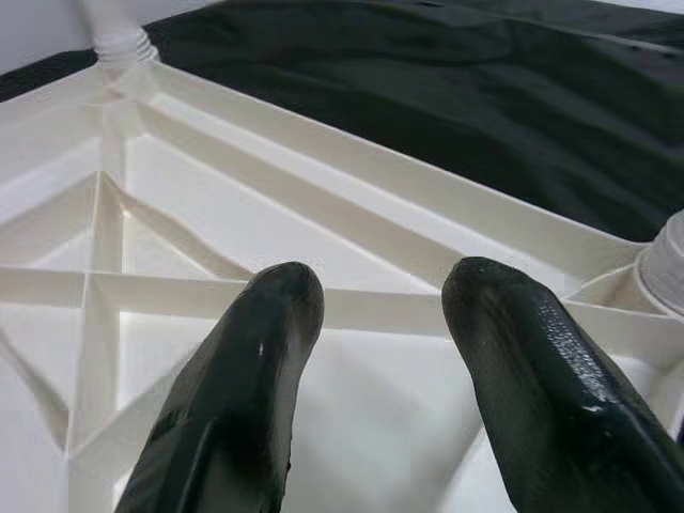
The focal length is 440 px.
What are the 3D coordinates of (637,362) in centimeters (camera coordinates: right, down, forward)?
(12.1, 4.6, 17.8)

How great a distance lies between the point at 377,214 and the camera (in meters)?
0.223

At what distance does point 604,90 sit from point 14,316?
1.348ft

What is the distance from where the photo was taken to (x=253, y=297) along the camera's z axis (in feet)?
0.250

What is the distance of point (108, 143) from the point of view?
0.306m

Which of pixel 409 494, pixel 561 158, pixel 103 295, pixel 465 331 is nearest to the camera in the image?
pixel 465 331

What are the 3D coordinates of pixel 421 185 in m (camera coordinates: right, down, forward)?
(0.042, -0.037, 0.240)

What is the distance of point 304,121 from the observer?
0.281 meters

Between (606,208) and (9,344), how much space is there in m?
0.303

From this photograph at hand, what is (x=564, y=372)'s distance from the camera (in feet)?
0.195

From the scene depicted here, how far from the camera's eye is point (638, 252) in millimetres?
184

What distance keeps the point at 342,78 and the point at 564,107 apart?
7.00 inches

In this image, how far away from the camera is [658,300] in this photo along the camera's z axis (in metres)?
0.163

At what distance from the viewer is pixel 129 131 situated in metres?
0.328

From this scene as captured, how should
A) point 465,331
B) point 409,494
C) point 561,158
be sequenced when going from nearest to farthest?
1. point 465,331
2. point 409,494
3. point 561,158

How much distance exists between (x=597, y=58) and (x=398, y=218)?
0.909 ft

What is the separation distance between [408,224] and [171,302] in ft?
0.413

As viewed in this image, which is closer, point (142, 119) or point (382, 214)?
point (382, 214)

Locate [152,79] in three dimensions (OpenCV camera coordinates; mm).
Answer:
(-158, -141, 354)

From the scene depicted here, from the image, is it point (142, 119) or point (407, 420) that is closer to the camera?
point (407, 420)

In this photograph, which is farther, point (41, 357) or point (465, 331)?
point (41, 357)

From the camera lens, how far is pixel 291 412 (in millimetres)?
76

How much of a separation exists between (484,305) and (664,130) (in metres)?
0.298
